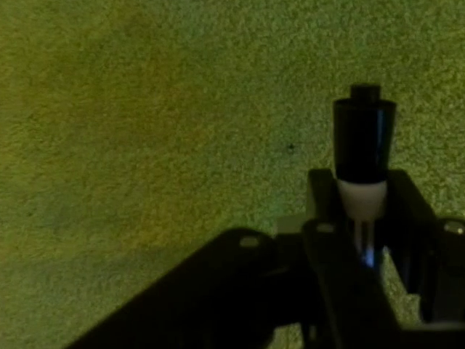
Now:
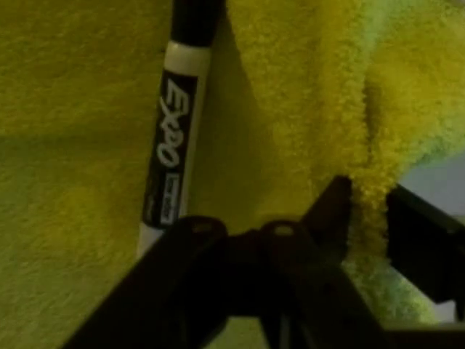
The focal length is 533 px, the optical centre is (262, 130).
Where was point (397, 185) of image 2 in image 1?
on the gripper
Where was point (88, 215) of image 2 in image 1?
hidden
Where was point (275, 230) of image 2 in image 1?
on the gripper
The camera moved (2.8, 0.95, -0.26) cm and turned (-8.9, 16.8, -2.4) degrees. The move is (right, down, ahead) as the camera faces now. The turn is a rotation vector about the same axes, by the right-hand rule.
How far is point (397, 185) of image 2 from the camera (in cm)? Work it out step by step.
In image 1: it moves with the camera, so can't triangulate
Depth ≈ 15.4 cm
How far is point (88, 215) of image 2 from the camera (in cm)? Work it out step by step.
In image 1: hidden, so can't triangulate
Depth ≈ 23.9 cm
